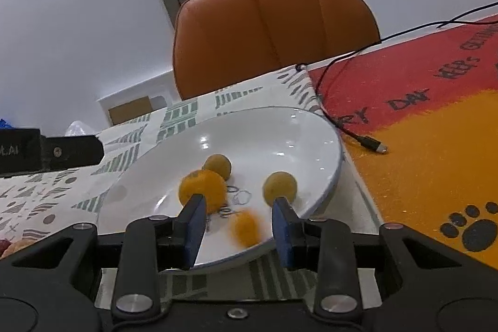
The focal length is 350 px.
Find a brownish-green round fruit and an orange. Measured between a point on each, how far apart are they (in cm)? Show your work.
Brownish-green round fruit: pixel (280, 185), depth ≈ 25.3 cm
Orange: pixel (208, 183), depth ≈ 27.4 cm
Offset across the image ≈ 5.5 cm
Depth offset = 27.4 − 25.3 = 2.1 cm
Total distance = √(offset across the image² + depth offset²) = √(5.5² + 2.1²) = 5.9 cm
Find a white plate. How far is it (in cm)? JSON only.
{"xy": [262, 142], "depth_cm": 33.5}
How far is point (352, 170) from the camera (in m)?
0.266
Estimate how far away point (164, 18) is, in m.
1.696
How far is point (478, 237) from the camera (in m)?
0.174
